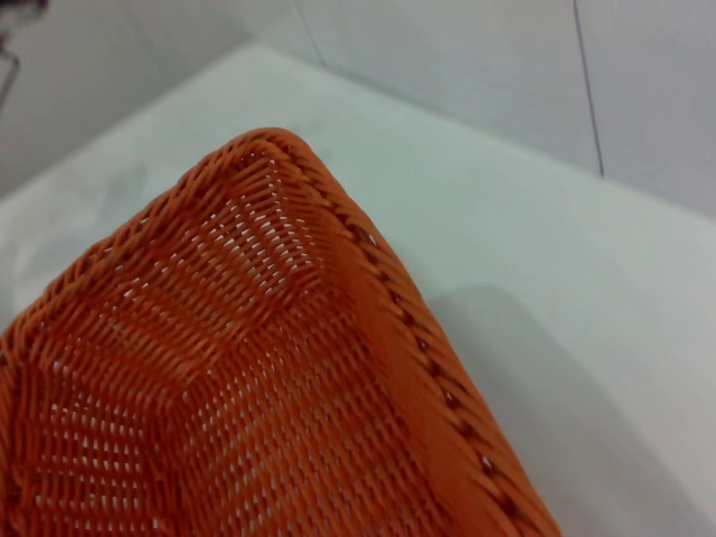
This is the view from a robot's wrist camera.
Estimate the true distance between the spot at pixel column 609, row 255 and the spot at pixel column 204, row 124. 0.497 metres
Estimate the true distance between the spot at pixel column 432, row 214 and the spot at pixel column 514, row 181. 0.066 metres
Estimate the true distance between the spot at pixel column 324, row 153 and the spot at pixel column 204, row 333. 0.234 metres
